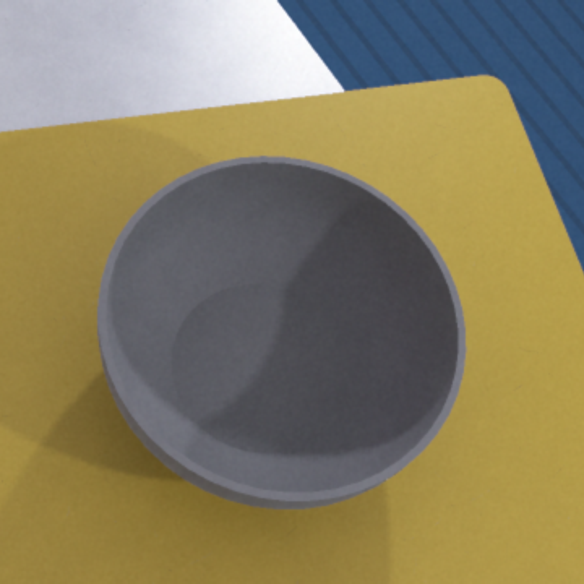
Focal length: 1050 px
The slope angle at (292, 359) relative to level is 0°.
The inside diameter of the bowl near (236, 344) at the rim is 0.191m.
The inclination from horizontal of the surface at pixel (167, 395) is 34°.
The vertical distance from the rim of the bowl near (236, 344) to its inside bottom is 0.075m.
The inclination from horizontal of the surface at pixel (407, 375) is 54°.
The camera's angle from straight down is 28°.
